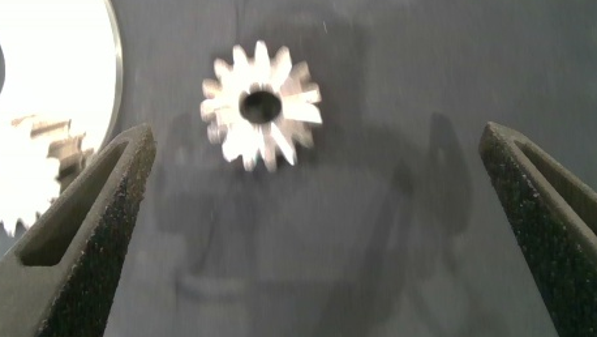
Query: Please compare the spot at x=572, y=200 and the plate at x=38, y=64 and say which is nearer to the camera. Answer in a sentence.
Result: Looking at the spot at x=572, y=200 and the plate at x=38, y=64, what sits nearer the lens is the spot at x=572, y=200.
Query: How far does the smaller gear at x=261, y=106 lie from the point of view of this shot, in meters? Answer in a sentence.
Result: In this image, the depth of the smaller gear at x=261, y=106 is roughly 0.149 meters.
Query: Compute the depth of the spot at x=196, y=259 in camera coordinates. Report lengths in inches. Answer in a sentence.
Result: From the viewpoint of this photo, the spot at x=196, y=259 is 7.4 inches away.
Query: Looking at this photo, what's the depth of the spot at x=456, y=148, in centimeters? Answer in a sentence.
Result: Seen from the camera, the spot at x=456, y=148 lies at a depth of 17.4 centimeters.
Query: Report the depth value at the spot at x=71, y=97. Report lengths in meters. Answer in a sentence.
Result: The camera sees the spot at x=71, y=97 at a depth of 0.160 meters.
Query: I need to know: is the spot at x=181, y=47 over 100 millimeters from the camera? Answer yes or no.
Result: yes
